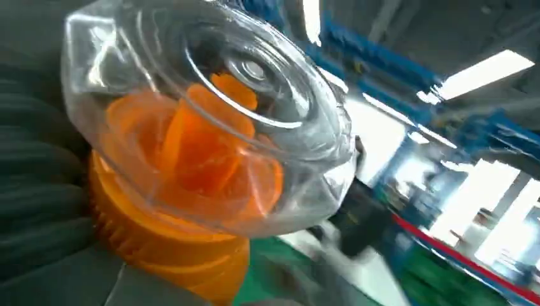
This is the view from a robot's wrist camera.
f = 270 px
[request] Tell me how far into the scene the spot at (300, 250) sits, measured from the camera. Tell me briefly.
[reply] Around 78.5 centimeters.
